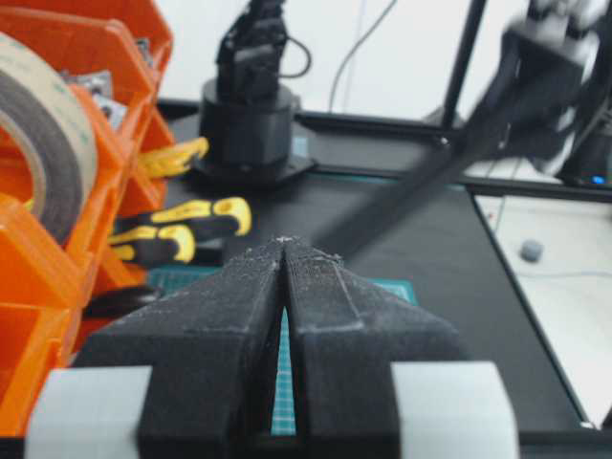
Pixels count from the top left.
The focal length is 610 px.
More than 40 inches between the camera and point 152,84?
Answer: no
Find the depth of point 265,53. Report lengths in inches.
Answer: 27.6 inches
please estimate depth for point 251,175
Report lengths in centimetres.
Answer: 76.2 centimetres
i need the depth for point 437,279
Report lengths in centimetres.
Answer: 66.0 centimetres
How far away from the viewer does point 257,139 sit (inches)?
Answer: 29.7 inches
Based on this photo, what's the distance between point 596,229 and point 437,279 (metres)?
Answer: 1.877 metres
